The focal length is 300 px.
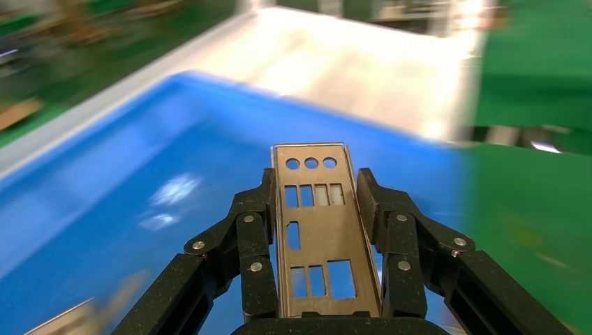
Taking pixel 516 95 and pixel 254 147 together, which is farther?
pixel 516 95

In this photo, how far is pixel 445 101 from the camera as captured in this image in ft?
1.569

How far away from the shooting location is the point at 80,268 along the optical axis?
0.303 meters

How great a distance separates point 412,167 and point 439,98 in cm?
23.6

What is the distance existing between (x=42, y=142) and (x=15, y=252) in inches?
6.38

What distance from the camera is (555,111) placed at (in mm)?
1060

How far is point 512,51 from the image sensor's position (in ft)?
4.115

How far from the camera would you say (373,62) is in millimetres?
569

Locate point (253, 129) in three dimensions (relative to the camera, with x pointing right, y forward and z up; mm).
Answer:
(-57, 400, 55)

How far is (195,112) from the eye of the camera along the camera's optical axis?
1.419 ft

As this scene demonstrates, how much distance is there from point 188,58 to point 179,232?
358mm

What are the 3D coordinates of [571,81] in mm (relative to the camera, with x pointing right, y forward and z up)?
(999, 1096, 328)

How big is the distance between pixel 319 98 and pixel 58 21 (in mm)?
3268

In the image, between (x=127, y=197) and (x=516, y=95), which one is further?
(x=516, y=95)

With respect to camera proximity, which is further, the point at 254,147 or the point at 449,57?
the point at 449,57

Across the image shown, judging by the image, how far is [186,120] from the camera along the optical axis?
0.427 m

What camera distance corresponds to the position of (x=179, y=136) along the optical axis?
42.2cm
